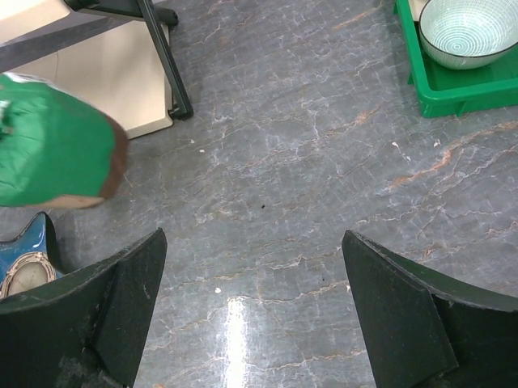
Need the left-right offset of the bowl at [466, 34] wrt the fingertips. Right by 26.8cm.
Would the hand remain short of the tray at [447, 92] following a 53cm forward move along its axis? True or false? False.
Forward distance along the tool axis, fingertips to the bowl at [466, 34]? 32.8cm.
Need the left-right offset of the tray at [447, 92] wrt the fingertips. Right by 20.7cm.
